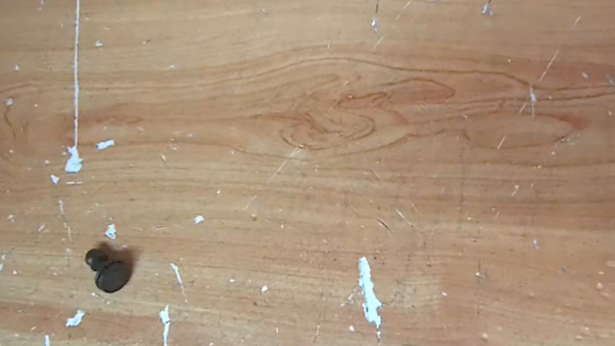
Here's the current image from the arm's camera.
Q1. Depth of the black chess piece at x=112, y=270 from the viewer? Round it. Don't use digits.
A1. twenty-seven centimetres

